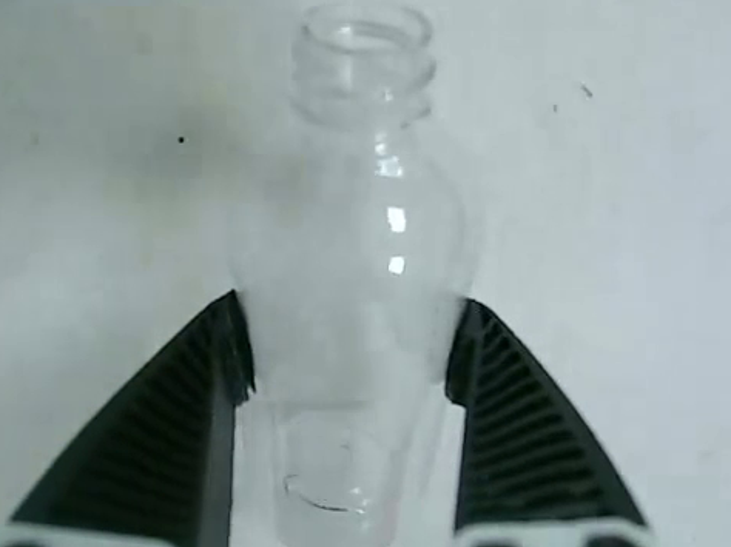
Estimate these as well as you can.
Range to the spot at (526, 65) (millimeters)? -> Roughly 160mm
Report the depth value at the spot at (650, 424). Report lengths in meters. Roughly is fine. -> Roughly 0.19m
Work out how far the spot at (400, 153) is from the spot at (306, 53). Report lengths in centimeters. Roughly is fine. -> Roughly 3cm
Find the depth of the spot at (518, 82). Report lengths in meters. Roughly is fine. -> Roughly 0.16m
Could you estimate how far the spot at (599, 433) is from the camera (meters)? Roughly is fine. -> Roughly 0.19m
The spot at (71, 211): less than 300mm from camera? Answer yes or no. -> Yes
